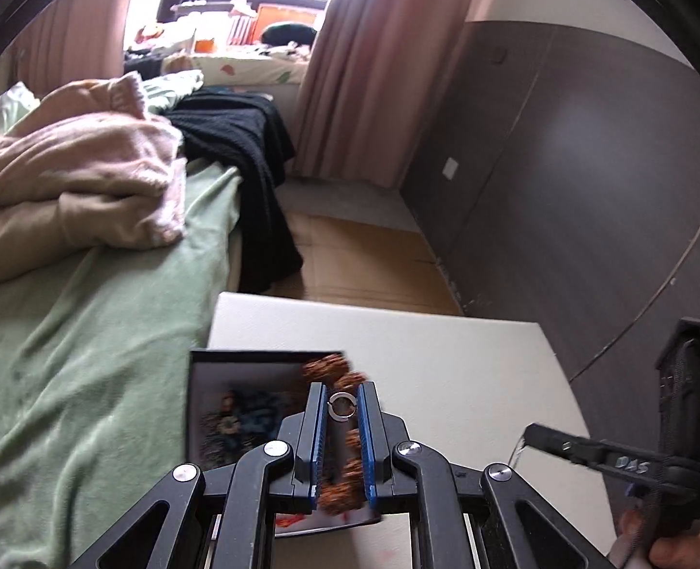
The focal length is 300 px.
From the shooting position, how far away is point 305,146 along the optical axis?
1.362 meters

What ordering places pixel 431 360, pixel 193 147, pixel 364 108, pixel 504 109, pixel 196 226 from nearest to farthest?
1. pixel 431 360
2. pixel 196 226
3. pixel 193 147
4. pixel 504 109
5. pixel 364 108

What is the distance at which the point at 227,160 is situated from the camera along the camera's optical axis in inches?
19.72

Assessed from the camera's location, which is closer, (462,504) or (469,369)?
(462,504)

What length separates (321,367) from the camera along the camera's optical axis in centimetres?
17.2

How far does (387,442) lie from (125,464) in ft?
0.635

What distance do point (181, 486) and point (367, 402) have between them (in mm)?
71

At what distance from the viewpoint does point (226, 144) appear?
0.512m

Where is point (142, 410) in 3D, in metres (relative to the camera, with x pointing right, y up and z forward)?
(-0.159, -0.093, 0.172)

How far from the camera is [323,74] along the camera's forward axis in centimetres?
111.8

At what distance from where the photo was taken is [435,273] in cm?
121.3

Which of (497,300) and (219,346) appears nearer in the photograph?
(219,346)

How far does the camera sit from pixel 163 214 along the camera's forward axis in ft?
0.992

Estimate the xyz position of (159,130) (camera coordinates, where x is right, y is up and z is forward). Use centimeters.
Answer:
(-29.7, 25.6, 35.8)

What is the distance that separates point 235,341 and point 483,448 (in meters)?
0.245

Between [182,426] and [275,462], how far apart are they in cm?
16.2

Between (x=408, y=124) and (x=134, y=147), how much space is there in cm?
135.4

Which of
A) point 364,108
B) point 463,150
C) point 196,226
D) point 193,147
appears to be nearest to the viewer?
point 196,226

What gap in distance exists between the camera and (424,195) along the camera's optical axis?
56.59 inches

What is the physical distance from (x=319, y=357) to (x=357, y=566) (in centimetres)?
15.3

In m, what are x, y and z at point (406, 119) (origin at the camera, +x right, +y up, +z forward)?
(0.286, 0.837, 1.328)

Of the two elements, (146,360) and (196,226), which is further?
(196,226)

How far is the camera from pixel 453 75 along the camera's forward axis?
3.830 feet
